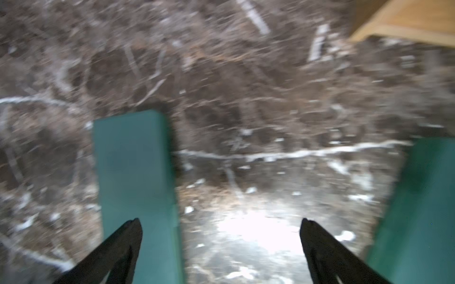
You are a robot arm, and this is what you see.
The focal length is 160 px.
Q1. Is the green case seen at column 131, row 136 to the gripper's left or to its right?
A1. Hmm, left.

Q2. In this wrist-cam shot, should you move up or down to point straight at the green case seen at column 131, row 136?
A2. I'd say up.

Q3. After going 12cm forward, am I still short of the green case seen at column 131, row 136? Reply YES or NO.
A3. NO

